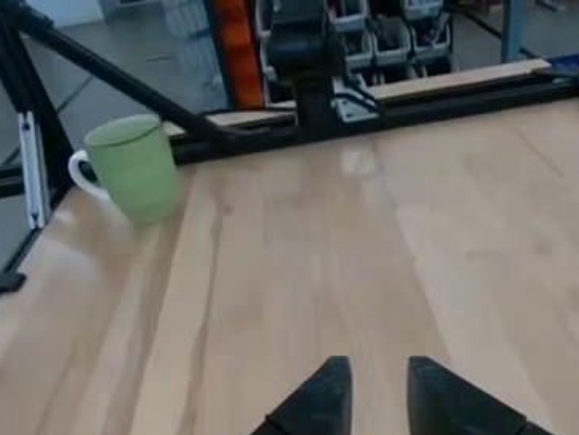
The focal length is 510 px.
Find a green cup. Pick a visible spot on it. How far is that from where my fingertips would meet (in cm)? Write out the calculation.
Where the fingertips would meet: pixel (375, 375), depth ≈ 10.9 cm
Green cup: pixel (127, 150), depth ≈ 52.6 cm
Ahead = object depth - fingertip depth = 52.6 - 10.9 = 41.7 cm
Right of the fingertips ≈ -21.5 cm
Down from the fingertips ≈ -16.0 cm
Distance = sqrt(ahead^2 + right^2 + down^2) = sqrt(41.7^2 + (-21.5)^2 + (-16.0)^2) = 49.6 cm
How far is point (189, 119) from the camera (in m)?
0.68
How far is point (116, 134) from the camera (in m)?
0.55
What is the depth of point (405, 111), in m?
0.70
